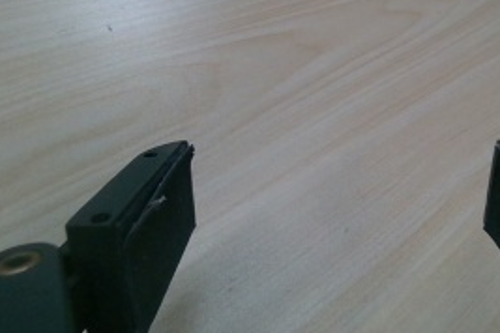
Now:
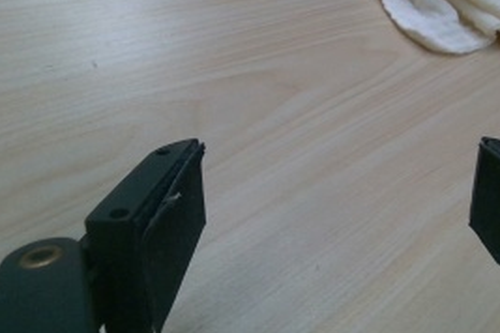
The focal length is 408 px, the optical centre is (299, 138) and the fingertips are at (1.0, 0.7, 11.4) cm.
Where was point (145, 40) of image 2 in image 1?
[160, 2]
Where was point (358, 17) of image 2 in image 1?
out of view
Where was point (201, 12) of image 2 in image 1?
out of view
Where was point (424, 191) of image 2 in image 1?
[453, 153]
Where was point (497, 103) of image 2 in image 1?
out of view
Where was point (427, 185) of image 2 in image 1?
[457, 147]
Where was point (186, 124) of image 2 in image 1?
[205, 87]
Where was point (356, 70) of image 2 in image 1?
[379, 30]
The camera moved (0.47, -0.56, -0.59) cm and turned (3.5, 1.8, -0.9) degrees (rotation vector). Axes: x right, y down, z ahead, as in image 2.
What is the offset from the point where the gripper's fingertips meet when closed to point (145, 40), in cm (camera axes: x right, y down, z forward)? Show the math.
In image 1: (160, 2)
Lens distortion: small
Corrected for the turn = (160, 2) rotated by (-3.5, -1.8, 0.9) degrees = (150, 26)
Shift in y = 26 - 40 = -14 px
Pixels from centre = 26 - 138 = -112 px
Depth = (focal length * move down - pixels from centre * move ahead) / shift = (408 * (-0.56) - (-112) * (-0.59)) / (-14) = (-228.48 - 66.08) / (-14) = -294.56 / (-14) = 21.0 cm
Right of the camera = (x - centre x) * depth / focal length = (145 - 299) * 21.0 / 408 = -7.9 cm
Down from the camera = (y - centre y) * depth / focal length = (40 - 138) * 21.0 / 408 = -5.0 cm
Offset = (right, down, depth) - fingertips = (-7.9, -5.0, 21.0) - (1.0, 0.7, 11.4) = (-8.9, -5.7, 9.6) cm
Would closing now pinch that exact spot? no
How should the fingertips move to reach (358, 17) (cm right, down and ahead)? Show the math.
In image 1: out of view, so can't triangulate
Estimated depth: about 28.0 cm
Right of the camera = (x - centre x) * depth / focal length = (358 - 299) * 28.0 / 408 = 4.0 cm
Down from the camera = (y - centre y) * depth / focal length = (17 - 138) * 28.0 / 408 = -8.3 cm
Offset = (right, down, depth) - fingertips = (4.0, -8.3, 28.0) - (1.0, 0.7, 11.4) = (3.0, -9.0, 16.6) cm
Would closing now pinch that exact spot? no
